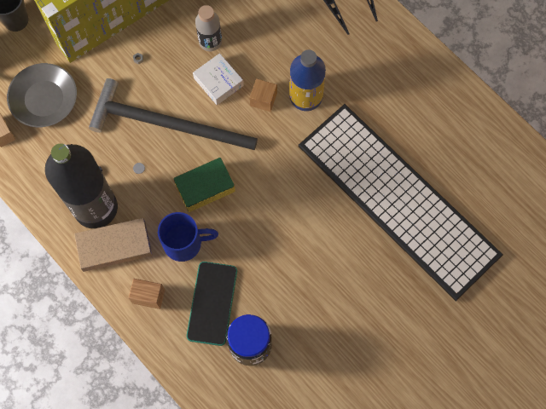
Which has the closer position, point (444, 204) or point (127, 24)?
point (444, 204)

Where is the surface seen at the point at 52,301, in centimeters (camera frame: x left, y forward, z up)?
(56.5, 240.5, -24.8)

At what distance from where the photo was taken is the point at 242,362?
1720 mm

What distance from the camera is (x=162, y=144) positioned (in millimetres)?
1887

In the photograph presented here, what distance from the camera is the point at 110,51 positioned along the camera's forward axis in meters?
1.950

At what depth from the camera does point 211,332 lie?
1764 mm

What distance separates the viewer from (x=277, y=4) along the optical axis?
197.9 cm

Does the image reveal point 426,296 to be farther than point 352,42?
No

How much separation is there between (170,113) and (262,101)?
0.193 metres

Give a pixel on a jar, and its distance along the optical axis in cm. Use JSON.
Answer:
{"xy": [249, 340], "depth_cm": 165.7}

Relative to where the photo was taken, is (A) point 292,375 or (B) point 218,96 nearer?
(A) point 292,375

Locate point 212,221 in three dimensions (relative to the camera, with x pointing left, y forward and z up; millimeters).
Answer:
(118, 1838, -33)

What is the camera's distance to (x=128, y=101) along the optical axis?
6.285 ft

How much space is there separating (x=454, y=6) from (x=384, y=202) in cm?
103.3

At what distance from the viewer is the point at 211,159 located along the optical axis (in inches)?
73.88

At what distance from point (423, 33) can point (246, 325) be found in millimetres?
736

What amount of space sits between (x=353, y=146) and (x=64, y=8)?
617 millimetres

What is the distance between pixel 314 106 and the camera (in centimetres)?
189.5
